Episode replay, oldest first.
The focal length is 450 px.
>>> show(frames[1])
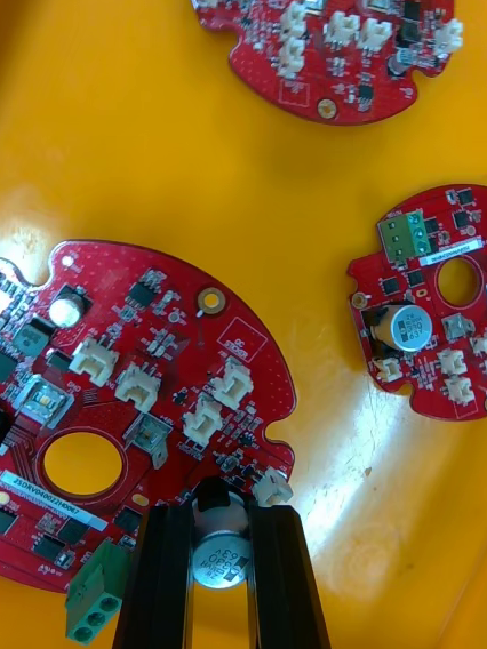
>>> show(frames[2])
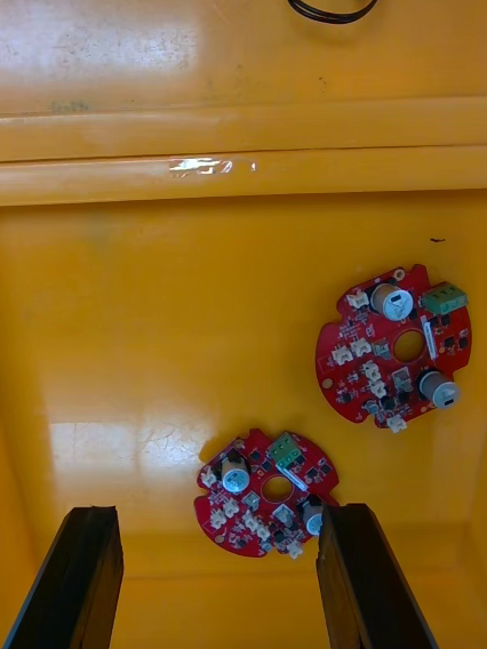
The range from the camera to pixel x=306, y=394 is 10.6 in.
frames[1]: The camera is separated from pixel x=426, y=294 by 6.8 in.
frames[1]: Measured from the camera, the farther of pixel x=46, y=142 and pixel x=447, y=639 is pixel x=447, y=639.
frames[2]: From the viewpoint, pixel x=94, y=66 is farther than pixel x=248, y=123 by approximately 1.8 in.
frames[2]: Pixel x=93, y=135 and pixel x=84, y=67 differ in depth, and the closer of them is pixel x=93, y=135.
